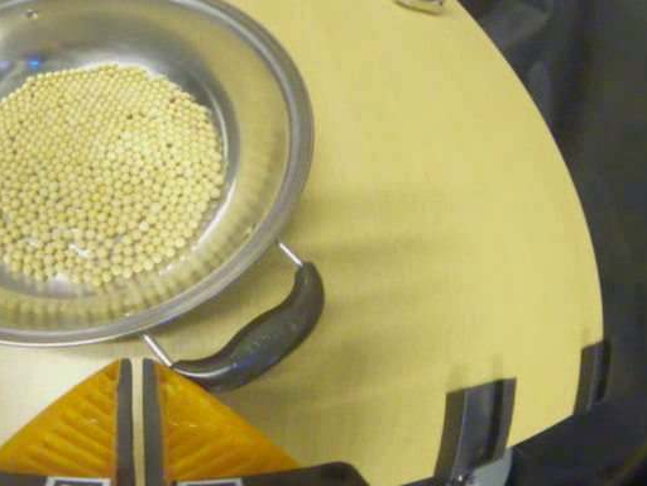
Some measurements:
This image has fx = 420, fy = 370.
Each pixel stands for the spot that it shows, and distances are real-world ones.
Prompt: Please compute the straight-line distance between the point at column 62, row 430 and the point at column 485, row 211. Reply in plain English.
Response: The direct distance between the point at column 62, row 430 and the point at column 485, row 211 works out to 13.4 inches.

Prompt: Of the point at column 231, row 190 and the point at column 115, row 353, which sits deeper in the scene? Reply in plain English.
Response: Ranking the point at column 231, row 190 and the point at column 115, row 353 by depth, the farther comes out as the point at column 231, row 190.

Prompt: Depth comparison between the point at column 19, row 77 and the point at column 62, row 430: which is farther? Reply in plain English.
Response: Ranking the point at column 19, row 77 and the point at column 62, row 430 by depth, the farther comes out as the point at column 19, row 77.

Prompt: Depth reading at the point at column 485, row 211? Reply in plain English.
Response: The depth of the point at column 485, row 211 is 13.3 inches.

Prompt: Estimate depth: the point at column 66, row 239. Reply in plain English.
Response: The point at column 66, row 239 is at a depth of 8.1 inches.

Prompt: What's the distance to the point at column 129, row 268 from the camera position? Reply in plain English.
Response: The camera sees the point at column 129, row 268 at a depth of 8.3 inches.

